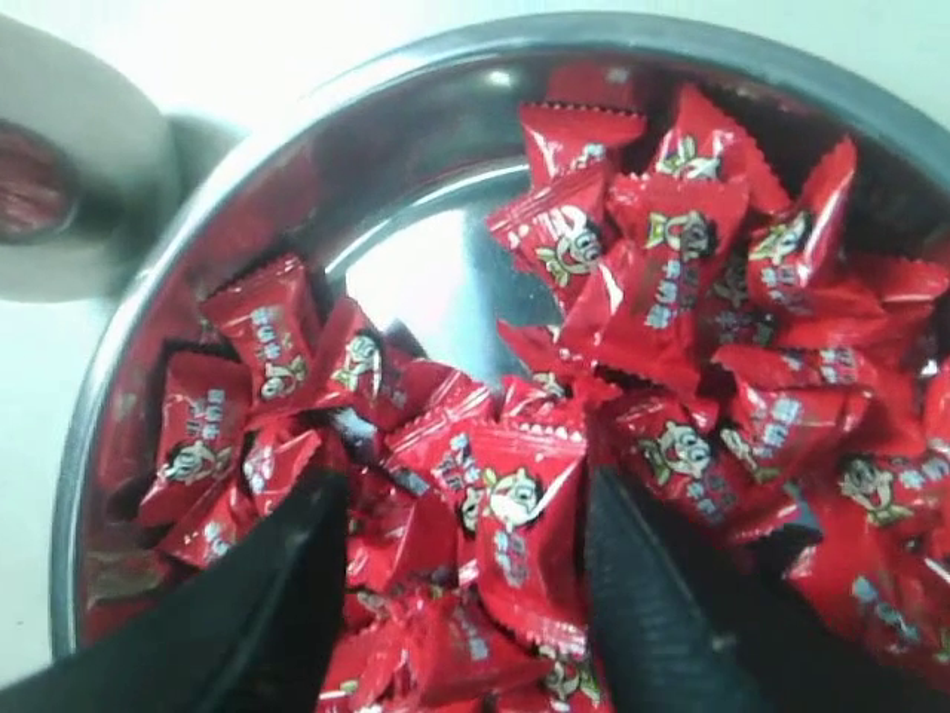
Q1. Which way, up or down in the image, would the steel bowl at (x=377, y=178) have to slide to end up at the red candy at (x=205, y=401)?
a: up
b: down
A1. b

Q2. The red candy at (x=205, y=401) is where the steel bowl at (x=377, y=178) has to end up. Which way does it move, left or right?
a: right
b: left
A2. b

